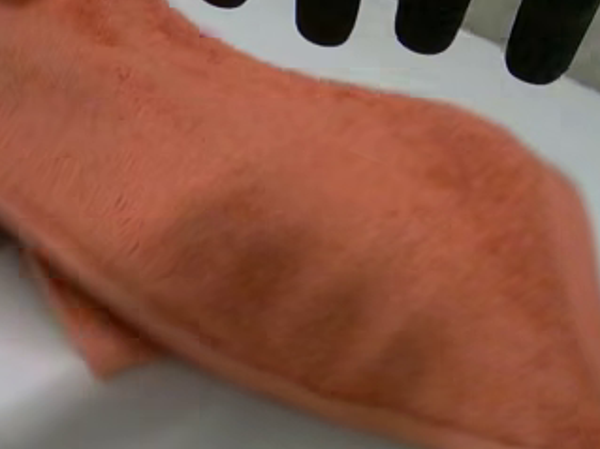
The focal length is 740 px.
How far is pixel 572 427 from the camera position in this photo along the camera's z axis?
22.0 centimetres

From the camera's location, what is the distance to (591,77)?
59.0 centimetres

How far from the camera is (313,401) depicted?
0.197 metres

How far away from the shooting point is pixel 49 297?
188mm

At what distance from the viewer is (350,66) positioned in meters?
0.463

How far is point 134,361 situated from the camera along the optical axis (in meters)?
0.185

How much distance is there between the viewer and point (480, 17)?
60.1 centimetres

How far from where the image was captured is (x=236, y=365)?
19.6 centimetres
